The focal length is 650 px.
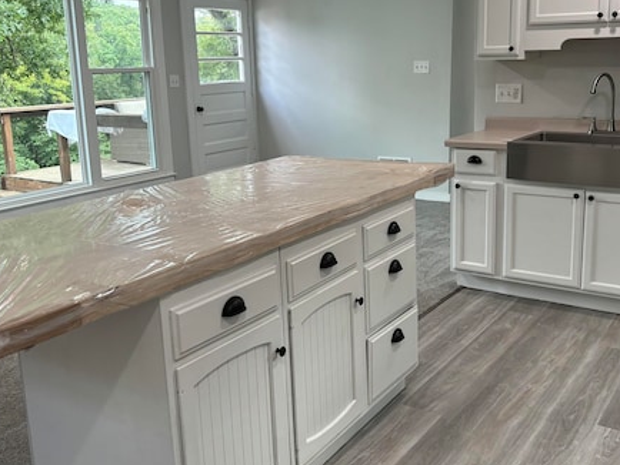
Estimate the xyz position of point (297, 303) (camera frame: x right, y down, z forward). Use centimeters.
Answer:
(-3, 20, 191)

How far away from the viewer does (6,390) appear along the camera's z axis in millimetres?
2833

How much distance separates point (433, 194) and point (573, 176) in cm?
284

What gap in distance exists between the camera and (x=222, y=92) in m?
6.37

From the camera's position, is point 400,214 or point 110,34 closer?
point 400,214

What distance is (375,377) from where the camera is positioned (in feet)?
7.69

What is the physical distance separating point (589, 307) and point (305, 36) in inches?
159

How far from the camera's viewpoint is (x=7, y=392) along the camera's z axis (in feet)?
9.21

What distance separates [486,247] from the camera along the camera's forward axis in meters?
3.54

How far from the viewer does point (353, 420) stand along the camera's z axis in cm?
226

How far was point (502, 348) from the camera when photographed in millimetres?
2973

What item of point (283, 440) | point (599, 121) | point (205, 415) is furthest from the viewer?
point (599, 121)

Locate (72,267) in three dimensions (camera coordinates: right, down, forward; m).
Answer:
(-0.53, 0.08, 1.49)

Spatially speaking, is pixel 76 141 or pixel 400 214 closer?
pixel 400 214

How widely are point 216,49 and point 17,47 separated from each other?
6.50 ft

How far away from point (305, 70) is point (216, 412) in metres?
5.18

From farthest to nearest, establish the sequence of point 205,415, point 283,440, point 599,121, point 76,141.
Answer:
1. point 76,141
2. point 599,121
3. point 283,440
4. point 205,415

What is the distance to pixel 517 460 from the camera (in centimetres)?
216

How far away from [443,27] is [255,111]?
2229 millimetres

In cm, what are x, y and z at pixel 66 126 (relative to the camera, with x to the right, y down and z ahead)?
(-191, -84, 522)

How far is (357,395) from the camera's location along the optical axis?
2.27m

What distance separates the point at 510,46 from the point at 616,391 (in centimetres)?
191
